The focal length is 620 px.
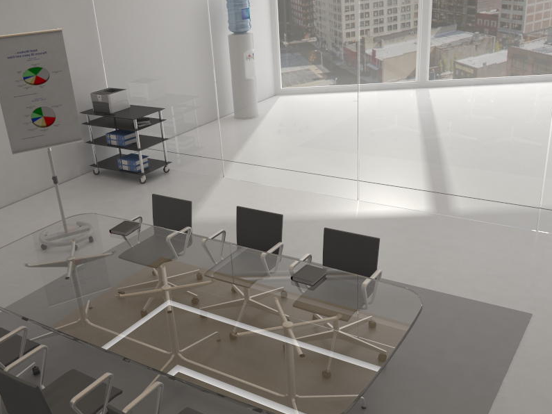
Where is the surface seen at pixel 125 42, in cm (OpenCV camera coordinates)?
(-194, -211, 794)

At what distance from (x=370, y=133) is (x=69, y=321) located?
157 inches

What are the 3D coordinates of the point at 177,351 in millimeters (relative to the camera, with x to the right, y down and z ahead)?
(-525, 767, 3247)

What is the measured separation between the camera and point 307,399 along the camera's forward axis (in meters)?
2.84

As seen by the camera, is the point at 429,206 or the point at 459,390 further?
the point at 429,206

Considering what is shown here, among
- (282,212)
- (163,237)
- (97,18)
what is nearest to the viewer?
(163,237)

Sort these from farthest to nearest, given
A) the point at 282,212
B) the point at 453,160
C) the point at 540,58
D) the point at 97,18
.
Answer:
the point at 97,18 > the point at 282,212 > the point at 453,160 > the point at 540,58

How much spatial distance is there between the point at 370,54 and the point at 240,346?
3.92m

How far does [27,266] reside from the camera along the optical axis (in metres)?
4.26

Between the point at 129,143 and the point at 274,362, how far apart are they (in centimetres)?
534

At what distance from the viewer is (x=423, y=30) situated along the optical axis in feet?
19.3

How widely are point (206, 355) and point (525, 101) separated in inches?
156

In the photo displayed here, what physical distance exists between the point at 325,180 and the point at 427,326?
2.81 m

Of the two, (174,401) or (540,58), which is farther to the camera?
(540,58)

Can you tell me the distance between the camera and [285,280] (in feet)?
12.7

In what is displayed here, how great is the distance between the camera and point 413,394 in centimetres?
391

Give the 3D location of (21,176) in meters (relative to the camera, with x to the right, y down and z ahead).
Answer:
(-3.12, -0.38, 7.49)

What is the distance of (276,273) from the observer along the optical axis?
3.98 metres

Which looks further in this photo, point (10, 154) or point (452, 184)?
point (10, 154)

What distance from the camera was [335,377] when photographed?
298cm

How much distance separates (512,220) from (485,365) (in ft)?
7.64

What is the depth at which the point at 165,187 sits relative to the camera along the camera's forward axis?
7651 mm

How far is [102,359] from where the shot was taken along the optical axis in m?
4.41
